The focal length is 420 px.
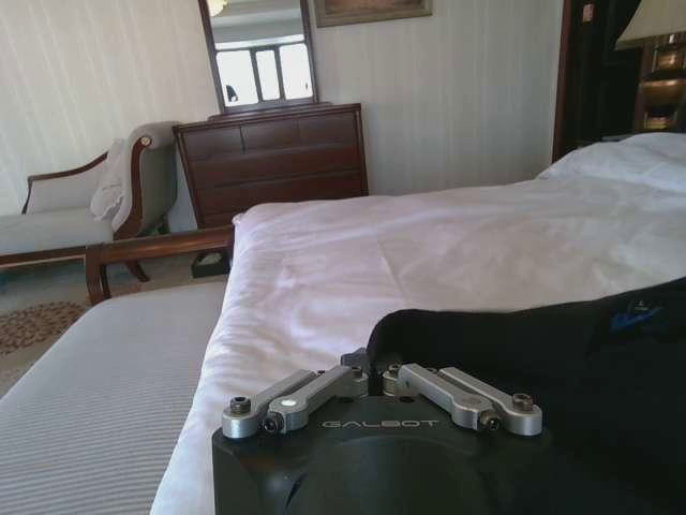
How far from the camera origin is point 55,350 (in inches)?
39.56

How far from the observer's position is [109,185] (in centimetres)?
261.9

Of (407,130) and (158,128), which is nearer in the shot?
(158,128)

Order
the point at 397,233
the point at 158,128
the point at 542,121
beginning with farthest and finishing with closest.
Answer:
the point at 542,121, the point at 158,128, the point at 397,233

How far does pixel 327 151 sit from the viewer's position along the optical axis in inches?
105.90

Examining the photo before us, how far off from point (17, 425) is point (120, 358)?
0.211 m

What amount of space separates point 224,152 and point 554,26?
2.513 metres

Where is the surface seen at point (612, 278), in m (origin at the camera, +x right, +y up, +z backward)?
(0.420, -0.023, -0.657)

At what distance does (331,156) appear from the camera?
106.45 inches

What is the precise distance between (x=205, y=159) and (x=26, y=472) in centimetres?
222.6

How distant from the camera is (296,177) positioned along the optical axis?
2.721 m

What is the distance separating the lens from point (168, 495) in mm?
383

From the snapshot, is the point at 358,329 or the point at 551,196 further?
the point at 551,196

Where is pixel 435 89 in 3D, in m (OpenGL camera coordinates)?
(0.670, 1.278, -3.085)

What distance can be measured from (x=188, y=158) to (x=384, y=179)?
1.446 m

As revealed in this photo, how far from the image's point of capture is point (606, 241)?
77.9 cm

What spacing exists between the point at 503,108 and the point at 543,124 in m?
0.366

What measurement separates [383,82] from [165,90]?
60.01 inches

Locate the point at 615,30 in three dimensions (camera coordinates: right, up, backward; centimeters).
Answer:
(183.7, 157.9, -283.4)

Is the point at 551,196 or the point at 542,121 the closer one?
the point at 551,196

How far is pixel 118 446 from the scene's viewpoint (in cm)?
68.3

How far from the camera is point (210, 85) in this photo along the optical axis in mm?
2918

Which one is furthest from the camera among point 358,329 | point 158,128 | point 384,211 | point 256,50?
point 256,50
